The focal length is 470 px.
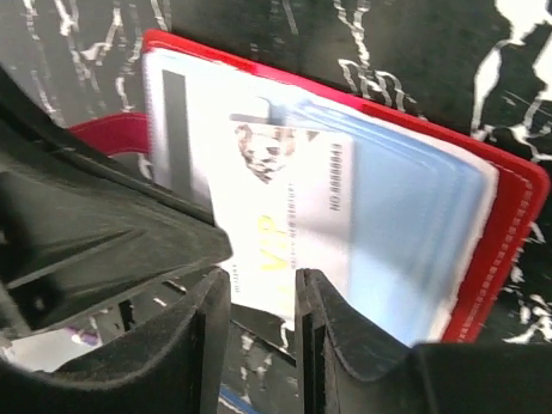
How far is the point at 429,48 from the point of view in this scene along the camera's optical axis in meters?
0.13

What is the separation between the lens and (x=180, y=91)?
7.22 inches

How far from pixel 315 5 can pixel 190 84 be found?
57 millimetres

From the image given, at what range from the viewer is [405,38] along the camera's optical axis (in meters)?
0.13

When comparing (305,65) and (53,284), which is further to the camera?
(53,284)

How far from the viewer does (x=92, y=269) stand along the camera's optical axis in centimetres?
18.1

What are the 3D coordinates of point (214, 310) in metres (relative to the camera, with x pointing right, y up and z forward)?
(-0.015, -0.025, 0.112)

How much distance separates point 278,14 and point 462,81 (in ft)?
0.21

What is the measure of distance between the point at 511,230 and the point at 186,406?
0.318 feet

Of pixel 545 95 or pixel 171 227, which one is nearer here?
pixel 545 95

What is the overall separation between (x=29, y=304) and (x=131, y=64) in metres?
0.11

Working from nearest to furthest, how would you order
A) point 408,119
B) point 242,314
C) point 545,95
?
1. point 545,95
2. point 408,119
3. point 242,314

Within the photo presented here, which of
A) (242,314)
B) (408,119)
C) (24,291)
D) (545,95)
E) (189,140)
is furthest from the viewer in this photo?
(242,314)

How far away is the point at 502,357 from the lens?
33 mm

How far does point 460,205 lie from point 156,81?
12.4cm

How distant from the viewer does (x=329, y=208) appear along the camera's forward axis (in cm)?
16.2

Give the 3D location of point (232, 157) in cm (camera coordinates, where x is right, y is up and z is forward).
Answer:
(-1.6, 1.8, 17.3)

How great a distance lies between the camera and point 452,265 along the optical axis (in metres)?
0.14

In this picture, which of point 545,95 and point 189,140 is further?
point 189,140

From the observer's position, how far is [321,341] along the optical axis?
3.38 inches

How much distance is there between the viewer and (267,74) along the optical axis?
0.541 feet

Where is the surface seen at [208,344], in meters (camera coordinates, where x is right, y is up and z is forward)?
(-0.014, -0.029, 0.100)

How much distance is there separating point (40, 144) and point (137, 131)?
0.07m
